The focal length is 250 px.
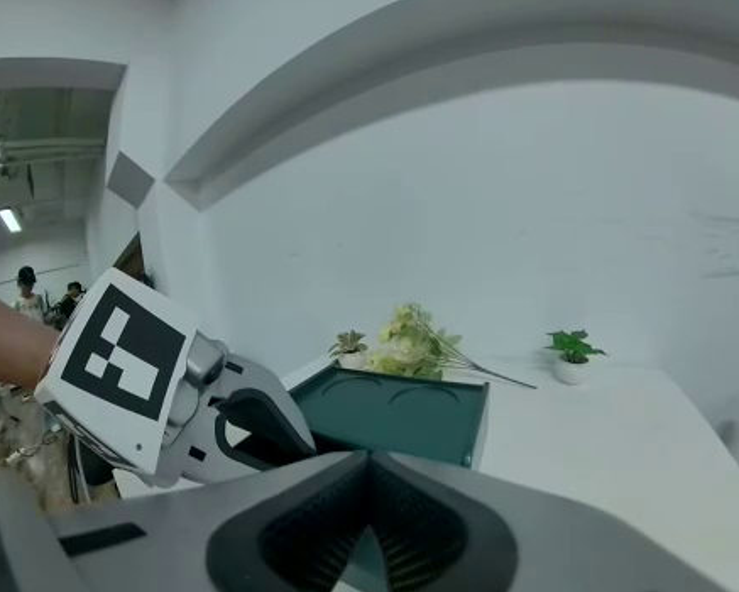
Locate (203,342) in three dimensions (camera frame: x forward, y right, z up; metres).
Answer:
(0.141, -0.103, -0.026)

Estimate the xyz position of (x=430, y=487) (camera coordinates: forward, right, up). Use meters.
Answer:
(0.066, 0.019, -0.060)

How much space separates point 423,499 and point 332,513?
33 mm

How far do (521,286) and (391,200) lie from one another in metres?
0.335

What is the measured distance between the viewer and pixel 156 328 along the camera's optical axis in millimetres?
113

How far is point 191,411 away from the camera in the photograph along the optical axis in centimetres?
12.8

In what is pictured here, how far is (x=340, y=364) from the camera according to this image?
0.563 m

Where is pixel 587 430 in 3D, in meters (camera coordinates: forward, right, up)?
(0.241, 0.286, -0.167)

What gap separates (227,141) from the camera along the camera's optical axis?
758mm

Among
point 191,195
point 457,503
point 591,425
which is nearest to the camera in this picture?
point 457,503

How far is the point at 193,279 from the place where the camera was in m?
0.986

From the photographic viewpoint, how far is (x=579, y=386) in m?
0.343

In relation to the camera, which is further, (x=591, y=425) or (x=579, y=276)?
(x=579, y=276)

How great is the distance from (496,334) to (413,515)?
500 millimetres

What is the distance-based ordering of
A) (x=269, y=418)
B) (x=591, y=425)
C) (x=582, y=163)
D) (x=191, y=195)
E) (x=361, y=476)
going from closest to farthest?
(x=361, y=476) → (x=269, y=418) → (x=591, y=425) → (x=582, y=163) → (x=191, y=195)

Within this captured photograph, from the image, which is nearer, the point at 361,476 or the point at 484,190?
the point at 361,476

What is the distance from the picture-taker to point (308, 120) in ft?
2.140

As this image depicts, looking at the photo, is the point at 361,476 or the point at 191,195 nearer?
the point at 361,476

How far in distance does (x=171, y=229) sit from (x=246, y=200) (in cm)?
40.4

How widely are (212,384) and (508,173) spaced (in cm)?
55.8

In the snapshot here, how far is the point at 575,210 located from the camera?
38.8cm

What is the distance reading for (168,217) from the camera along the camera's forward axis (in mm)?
911

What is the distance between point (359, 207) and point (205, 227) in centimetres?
79.6
